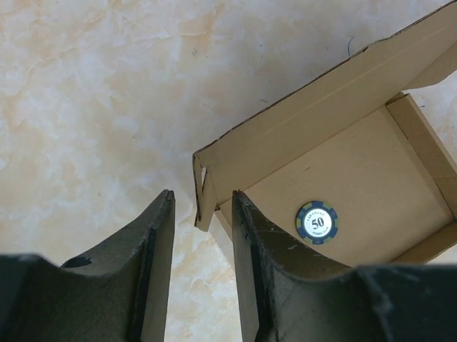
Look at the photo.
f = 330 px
With the poker chip as the reference, is the plain brown corrugated-cardboard box at pixel (341, 145) down or up on screen?
Up
Would a finger opening of 2 centimeters be wide enough for the poker chip? Answer yes or no.
No
